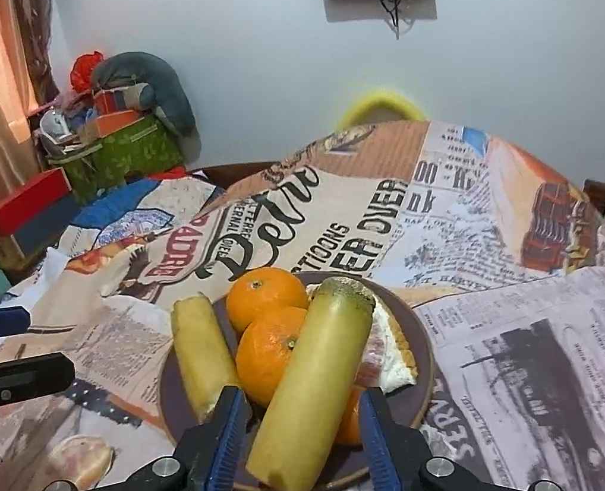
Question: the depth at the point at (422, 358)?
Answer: Maybe 22.7 cm.

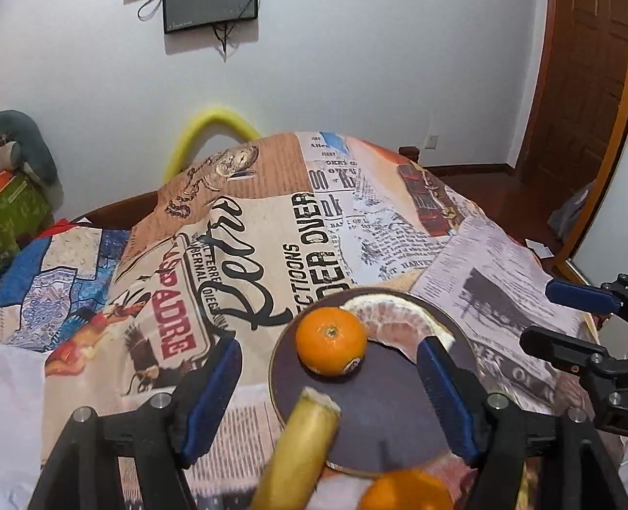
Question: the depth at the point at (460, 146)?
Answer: Maybe 176.1 cm.

